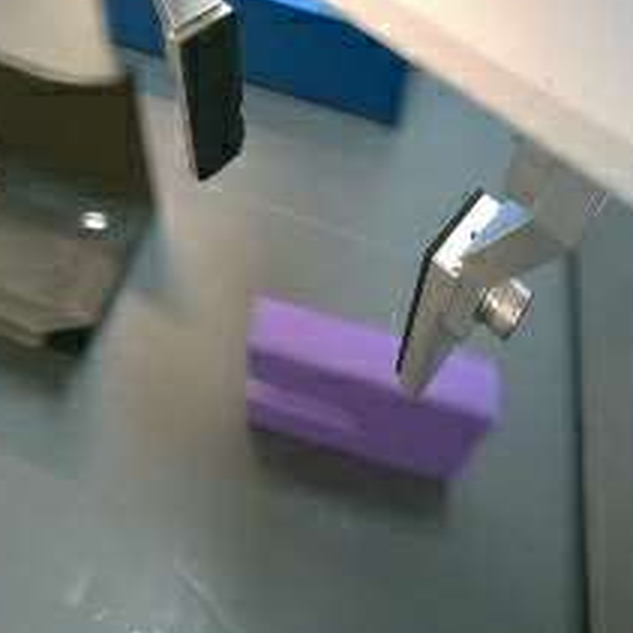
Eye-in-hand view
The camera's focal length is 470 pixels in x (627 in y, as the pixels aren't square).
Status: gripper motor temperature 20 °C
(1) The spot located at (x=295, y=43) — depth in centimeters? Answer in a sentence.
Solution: The camera is 32 cm from the spot located at (x=295, y=43).
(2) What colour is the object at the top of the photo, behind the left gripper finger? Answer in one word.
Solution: Blue
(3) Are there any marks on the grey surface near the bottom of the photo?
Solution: Yes, there are some faint, light scratch-like streaks on it.
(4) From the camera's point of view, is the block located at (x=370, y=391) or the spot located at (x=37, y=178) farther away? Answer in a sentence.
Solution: I'd go with the spot located at (x=37, y=178).
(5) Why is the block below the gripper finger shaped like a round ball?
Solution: It isn't round; it is a long block with flat sides and straight edges.
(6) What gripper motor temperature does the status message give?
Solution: The status message gives a gripper motor temperature of 20 °C.
